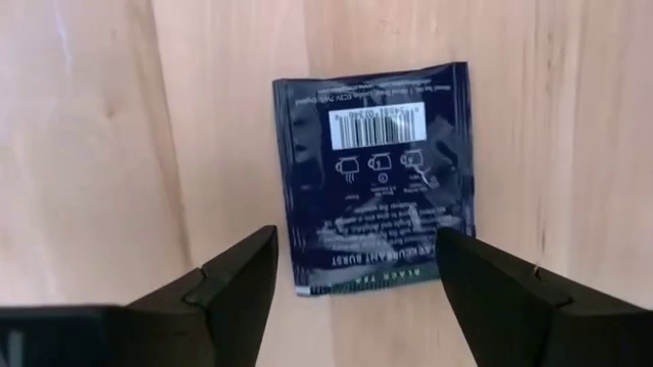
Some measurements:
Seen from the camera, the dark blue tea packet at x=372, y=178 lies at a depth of 0.109 meters.
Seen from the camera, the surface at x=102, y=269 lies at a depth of 0.113 meters.
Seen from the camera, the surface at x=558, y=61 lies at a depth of 0.114 meters.
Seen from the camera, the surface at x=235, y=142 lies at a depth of 0.109 meters.
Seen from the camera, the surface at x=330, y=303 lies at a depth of 0.123 meters.
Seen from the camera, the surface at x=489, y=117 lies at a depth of 0.116 meters.
